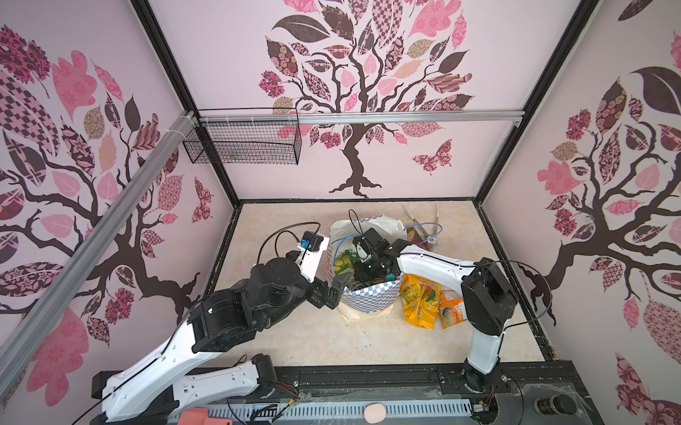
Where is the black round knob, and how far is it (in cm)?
(562, 403), 63.7 cm
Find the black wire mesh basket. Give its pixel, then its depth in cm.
(250, 134), 95.7 cm
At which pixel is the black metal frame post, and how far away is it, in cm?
(168, 56), 76.8 cm
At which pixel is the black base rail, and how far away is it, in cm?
(507, 403), 72.6 cm
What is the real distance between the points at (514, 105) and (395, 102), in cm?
44.0
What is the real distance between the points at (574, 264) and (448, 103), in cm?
66.3
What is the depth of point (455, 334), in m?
0.845
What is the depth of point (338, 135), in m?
1.031
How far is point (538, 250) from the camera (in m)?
0.823
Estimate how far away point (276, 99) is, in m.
0.908
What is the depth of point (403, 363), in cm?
80.4
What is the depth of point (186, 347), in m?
0.380
